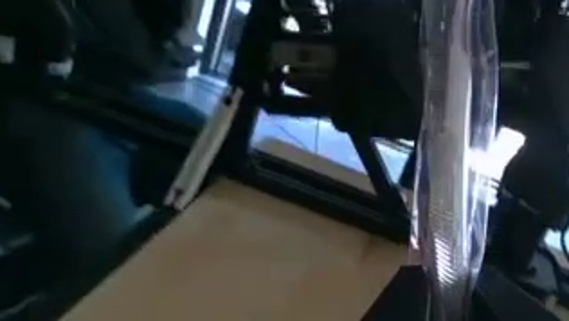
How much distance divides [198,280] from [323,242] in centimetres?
16.1

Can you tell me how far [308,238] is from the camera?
2.034ft

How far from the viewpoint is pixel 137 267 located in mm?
499

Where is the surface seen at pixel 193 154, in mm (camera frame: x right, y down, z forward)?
(-89, -6, 628)

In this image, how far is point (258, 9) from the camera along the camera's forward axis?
0.627 metres

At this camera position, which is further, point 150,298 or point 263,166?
point 263,166

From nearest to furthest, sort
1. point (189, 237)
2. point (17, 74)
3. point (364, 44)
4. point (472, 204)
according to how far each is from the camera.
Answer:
point (472, 204) < point (364, 44) < point (189, 237) < point (17, 74)

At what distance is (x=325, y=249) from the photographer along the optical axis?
60.9 centimetres

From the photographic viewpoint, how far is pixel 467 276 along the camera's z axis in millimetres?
93

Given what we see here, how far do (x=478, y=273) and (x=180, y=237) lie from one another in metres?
0.484

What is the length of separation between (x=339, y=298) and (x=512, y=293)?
460 mm

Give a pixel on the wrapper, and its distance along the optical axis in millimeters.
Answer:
(449,188), 97 millimeters

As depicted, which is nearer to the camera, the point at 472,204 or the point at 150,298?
the point at 472,204

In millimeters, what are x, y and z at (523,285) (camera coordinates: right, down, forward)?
(275, 145, 632)

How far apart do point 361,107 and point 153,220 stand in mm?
356

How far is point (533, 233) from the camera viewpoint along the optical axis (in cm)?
64.0

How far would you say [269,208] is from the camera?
65.5 centimetres

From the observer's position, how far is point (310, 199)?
26.80 inches
